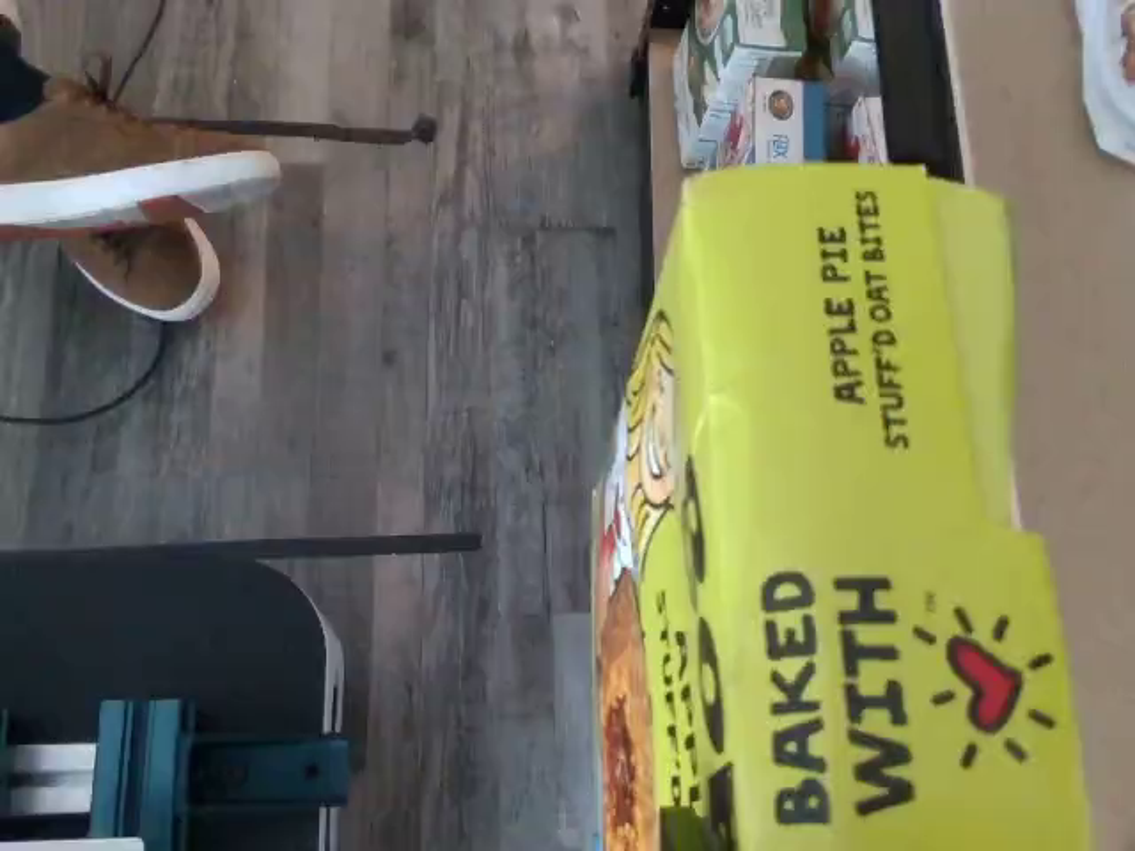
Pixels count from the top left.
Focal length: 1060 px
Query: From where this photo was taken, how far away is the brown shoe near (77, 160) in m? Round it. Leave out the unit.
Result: 0.95
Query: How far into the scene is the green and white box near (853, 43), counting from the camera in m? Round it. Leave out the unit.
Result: 0.94
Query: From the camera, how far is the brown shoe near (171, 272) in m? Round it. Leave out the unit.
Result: 1.06
